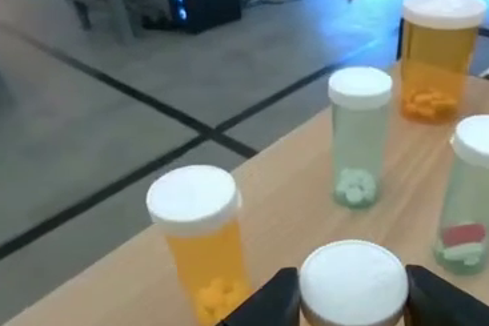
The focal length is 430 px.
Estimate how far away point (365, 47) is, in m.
2.688
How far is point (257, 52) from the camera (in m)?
2.655
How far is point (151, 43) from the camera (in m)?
2.805
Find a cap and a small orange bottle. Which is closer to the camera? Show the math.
Cap: at (353, 280), depth ~ 8.9 cm
Small orange bottle: at (193, 194), depth ~ 12.5 cm
Comparison: 8.9 < 12.5
Closer: cap
